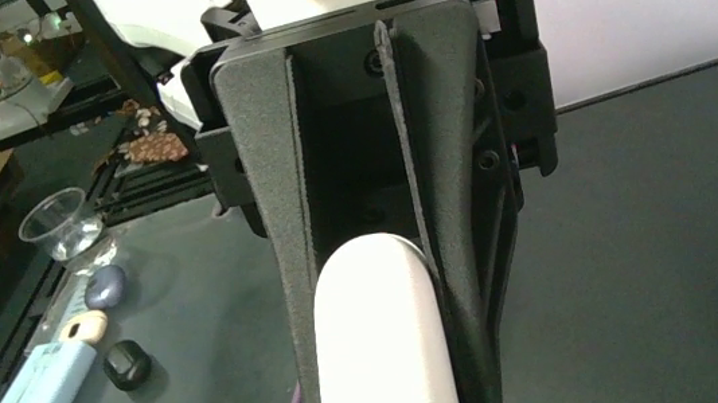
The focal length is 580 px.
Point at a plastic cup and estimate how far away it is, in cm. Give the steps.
Pixel: (61, 227)
Opposite edges: (43, 201), (76, 255)
Size in the image = sqrt((76 - 43)^2 + (255 - 201)^2) = 63 px
Physical size ≈ 8.2 cm
Distance from the camera = focal length * physical size / size in the image = 580 * 8.2 / 63 = 75.5 cm
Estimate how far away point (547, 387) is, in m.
0.447
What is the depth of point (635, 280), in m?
0.490
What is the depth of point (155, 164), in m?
0.930
